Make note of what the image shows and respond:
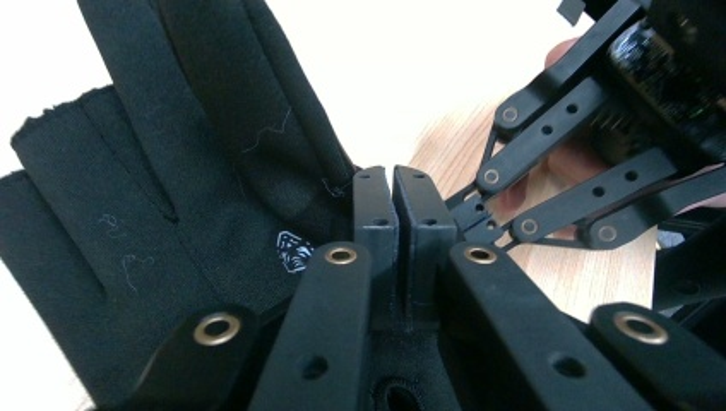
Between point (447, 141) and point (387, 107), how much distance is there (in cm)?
3.7

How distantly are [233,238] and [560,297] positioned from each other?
0.513 feet

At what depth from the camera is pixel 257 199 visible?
14.5 cm

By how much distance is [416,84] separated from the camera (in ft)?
0.67

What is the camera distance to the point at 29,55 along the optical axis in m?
0.14

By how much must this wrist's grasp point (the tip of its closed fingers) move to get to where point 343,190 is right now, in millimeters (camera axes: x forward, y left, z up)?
(34, 18, 8)

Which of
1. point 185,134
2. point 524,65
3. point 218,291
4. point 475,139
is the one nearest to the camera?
point 218,291

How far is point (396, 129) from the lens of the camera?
0.18m

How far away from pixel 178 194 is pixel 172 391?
0.309 ft

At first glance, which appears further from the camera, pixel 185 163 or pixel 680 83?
pixel 185 163

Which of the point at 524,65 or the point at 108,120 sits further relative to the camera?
the point at 524,65

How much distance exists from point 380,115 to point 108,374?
146 mm

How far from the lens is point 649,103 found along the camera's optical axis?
11.3 cm

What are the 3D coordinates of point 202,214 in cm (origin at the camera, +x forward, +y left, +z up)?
(13.1, 5.6, -0.3)

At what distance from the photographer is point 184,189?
0.428 ft

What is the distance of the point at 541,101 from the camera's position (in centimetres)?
12.7

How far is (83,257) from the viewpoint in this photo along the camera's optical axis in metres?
0.11

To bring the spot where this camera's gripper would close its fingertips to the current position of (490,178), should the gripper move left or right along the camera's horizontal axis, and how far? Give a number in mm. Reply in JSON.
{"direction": "right", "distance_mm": 35}

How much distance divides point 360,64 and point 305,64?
0.03 m

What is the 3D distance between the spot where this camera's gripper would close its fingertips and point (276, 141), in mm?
56

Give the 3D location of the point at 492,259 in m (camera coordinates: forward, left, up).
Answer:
(0.074, -0.026, -0.011)

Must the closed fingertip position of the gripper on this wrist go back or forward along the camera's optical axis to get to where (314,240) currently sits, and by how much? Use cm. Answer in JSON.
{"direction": "forward", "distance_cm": 3.6}

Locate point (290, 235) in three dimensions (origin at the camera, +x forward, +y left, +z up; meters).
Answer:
(0.144, 0.028, -0.011)

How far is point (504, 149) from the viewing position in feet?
0.43

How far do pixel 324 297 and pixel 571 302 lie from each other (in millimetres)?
167

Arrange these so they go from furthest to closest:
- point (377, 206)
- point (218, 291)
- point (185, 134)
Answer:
point (185, 134) → point (218, 291) → point (377, 206)
